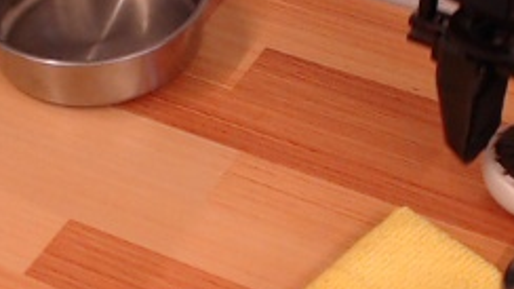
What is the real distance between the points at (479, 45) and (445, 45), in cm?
1.1
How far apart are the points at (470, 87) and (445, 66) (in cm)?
1.1
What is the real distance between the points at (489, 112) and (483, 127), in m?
0.006
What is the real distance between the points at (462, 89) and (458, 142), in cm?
2.5
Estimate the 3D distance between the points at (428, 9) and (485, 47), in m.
0.024
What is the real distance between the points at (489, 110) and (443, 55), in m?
0.039
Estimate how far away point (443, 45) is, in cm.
42.3
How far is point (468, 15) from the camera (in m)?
0.424
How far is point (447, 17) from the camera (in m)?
0.435
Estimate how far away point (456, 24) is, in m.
0.426
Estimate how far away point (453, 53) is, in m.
0.423
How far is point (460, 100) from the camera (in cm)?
43.4
